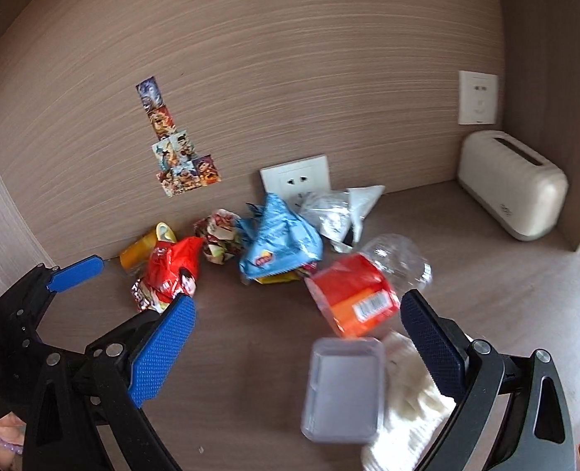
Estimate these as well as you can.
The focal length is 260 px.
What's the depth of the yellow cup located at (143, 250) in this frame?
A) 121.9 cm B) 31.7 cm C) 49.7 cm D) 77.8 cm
B
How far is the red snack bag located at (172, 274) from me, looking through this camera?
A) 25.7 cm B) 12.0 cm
A
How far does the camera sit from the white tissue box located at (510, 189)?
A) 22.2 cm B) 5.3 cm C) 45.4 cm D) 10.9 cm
A
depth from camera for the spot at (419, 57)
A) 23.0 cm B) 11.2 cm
A
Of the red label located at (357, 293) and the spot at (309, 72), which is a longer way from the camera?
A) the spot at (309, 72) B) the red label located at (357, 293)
A
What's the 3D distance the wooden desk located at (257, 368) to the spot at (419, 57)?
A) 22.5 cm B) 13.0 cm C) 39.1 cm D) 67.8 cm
C
